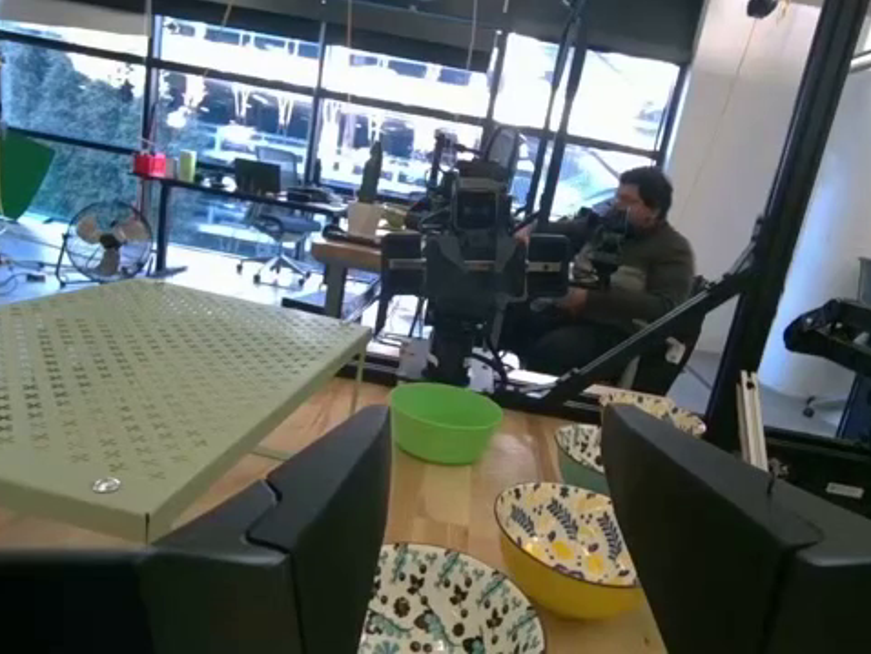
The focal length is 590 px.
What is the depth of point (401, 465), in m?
0.569
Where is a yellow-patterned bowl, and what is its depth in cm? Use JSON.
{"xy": [545, 514], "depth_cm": 46.5}
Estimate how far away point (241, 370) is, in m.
0.346
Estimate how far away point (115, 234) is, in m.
3.751
